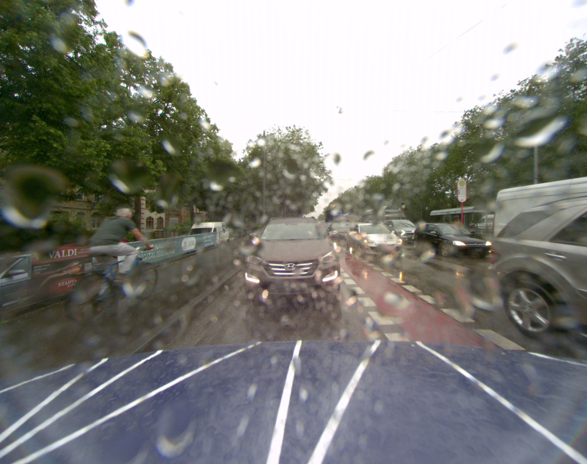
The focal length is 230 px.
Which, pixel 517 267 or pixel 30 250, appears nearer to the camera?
pixel 517 267

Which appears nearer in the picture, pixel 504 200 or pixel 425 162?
pixel 504 200

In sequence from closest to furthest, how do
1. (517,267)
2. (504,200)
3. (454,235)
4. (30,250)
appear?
(517,267)
(504,200)
(454,235)
(30,250)

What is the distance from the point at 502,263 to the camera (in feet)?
10.8

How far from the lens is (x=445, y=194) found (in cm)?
4624

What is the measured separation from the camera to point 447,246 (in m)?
9.31

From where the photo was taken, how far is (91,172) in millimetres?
8431

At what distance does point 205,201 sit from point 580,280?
30.0 m

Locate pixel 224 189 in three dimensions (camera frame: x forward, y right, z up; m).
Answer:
(32.40, -9.53, 5.92)

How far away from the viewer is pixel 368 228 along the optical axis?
10.9 metres

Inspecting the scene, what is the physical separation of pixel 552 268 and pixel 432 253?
9.67 metres

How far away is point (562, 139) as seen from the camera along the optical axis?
30590 millimetres

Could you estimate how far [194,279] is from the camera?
659cm

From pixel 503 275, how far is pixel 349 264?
5.86 metres

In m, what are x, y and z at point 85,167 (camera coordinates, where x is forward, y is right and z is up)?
(8.22, -7.20, 2.25)

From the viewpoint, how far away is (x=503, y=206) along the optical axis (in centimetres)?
669

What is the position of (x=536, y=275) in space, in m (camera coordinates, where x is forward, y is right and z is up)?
(2.77, 2.97, -0.53)

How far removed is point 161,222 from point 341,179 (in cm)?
3606

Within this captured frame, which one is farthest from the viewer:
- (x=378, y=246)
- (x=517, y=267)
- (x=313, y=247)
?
(x=378, y=246)

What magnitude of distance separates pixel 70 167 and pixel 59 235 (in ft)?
51.5

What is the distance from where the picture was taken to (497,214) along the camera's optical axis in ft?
22.6

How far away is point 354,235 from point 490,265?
280 inches

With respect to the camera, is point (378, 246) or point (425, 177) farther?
point (425, 177)
